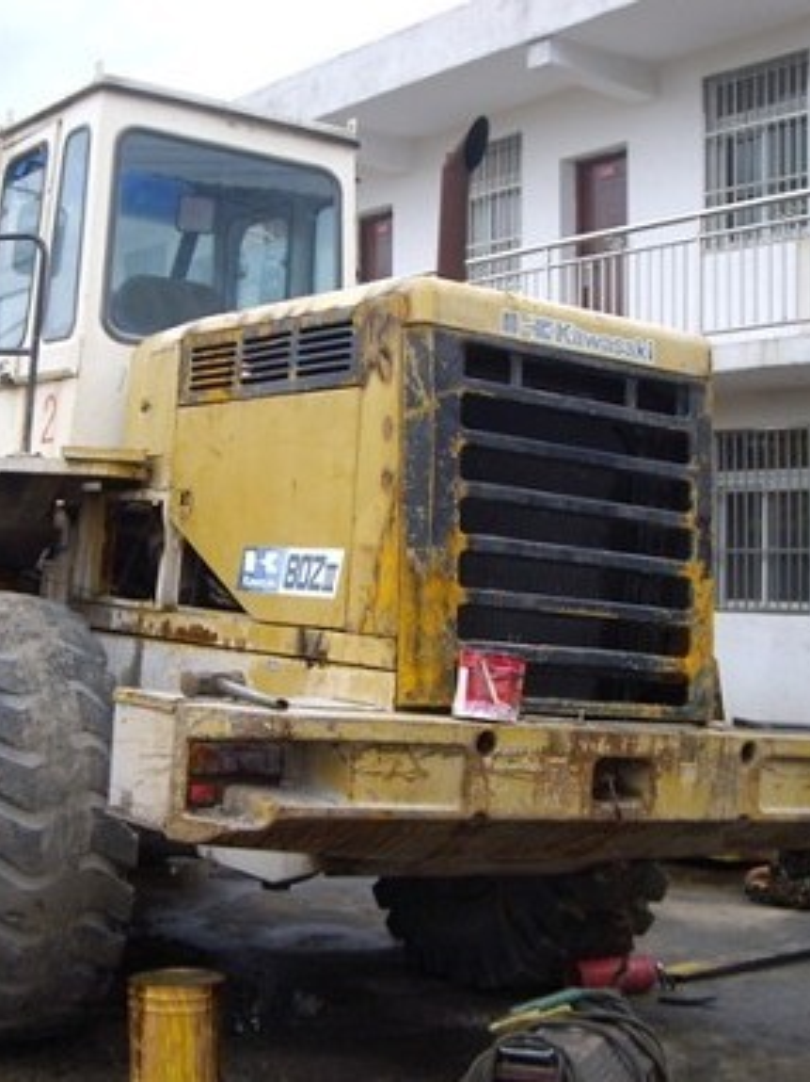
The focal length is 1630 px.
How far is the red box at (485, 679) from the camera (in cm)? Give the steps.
Opposite edges: (489, 648), (489, 721)
True span ~ 20.2 cm
Apparent span = 721 - 648 = 73 px
Distance from the camera = focal length * true span / apparent span = 1630 * 20.2 / 73 = 451.0 cm
